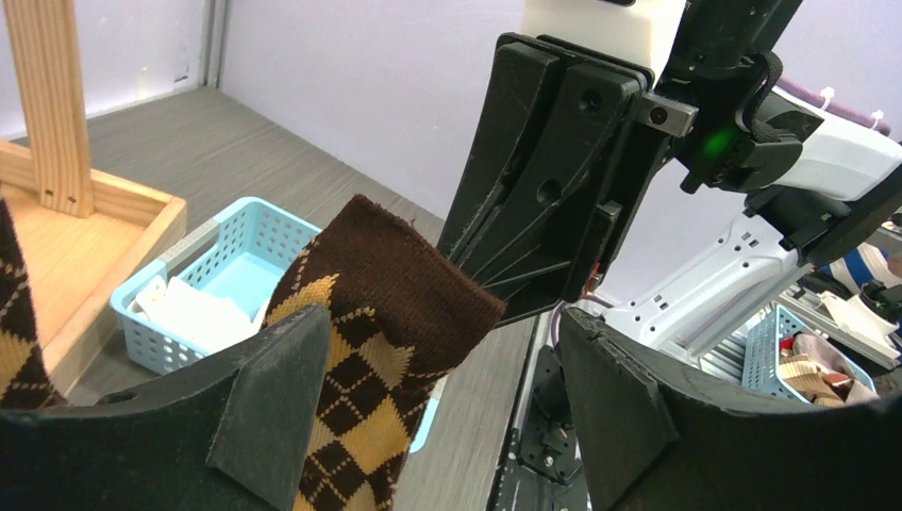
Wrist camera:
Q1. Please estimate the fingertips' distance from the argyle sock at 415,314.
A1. Around 1.0 cm.

